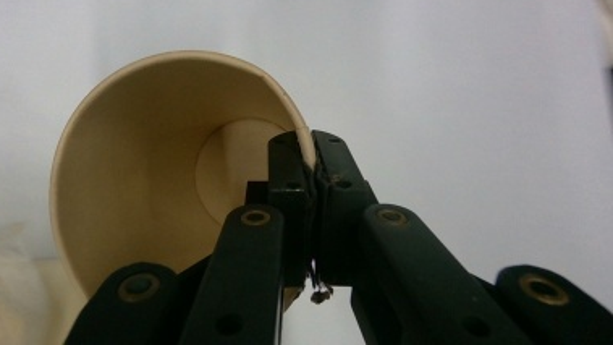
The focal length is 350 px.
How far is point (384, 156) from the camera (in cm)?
18.1
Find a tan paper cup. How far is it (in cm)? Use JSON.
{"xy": [162, 153], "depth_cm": 15.4}
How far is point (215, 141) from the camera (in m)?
0.178
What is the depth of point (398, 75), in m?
0.182
